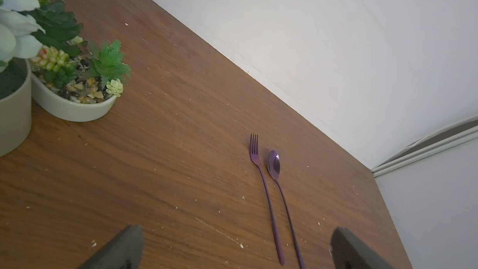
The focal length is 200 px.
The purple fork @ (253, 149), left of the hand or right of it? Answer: Right
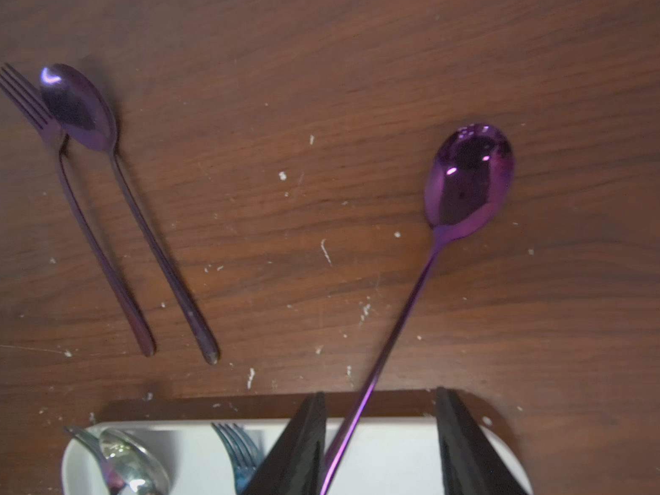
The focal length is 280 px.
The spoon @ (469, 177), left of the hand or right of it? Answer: Right
